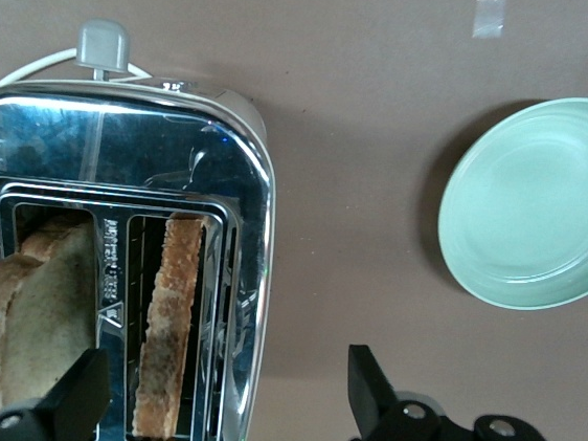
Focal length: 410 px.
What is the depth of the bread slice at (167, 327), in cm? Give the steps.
Actual size ≈ 1.9 cm
Endpoints: (149, 325), (188, 330)
Apparent size = √((188 - 149)² + (330 - 325)²) = 39 px
Distance from the camera = focal length × actual size / apparent size = 410 × 1.9 / 39 = 20.0 cm
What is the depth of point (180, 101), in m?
0.173
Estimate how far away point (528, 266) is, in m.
0.391
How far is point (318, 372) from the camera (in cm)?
43.3
